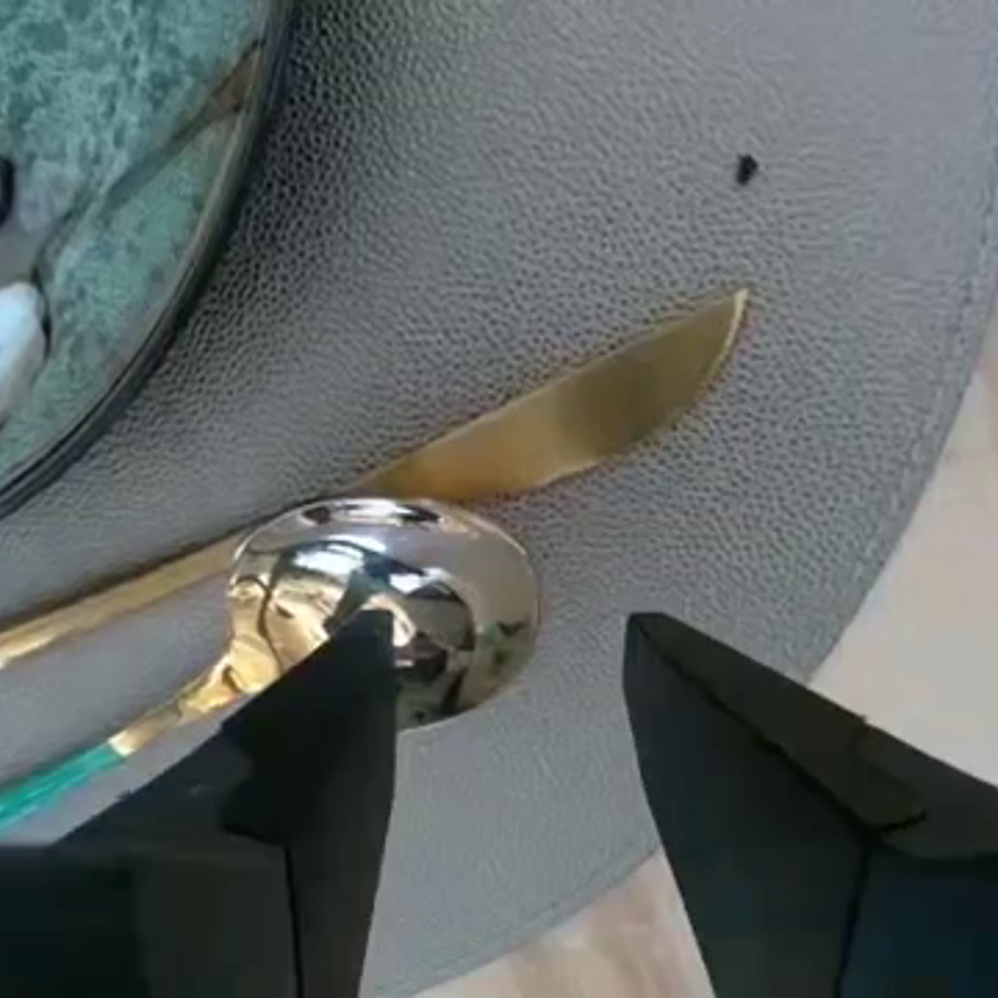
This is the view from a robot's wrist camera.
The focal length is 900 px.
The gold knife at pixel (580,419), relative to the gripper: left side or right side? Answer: Right.
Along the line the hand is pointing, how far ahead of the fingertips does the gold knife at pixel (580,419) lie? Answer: 1.6 in.
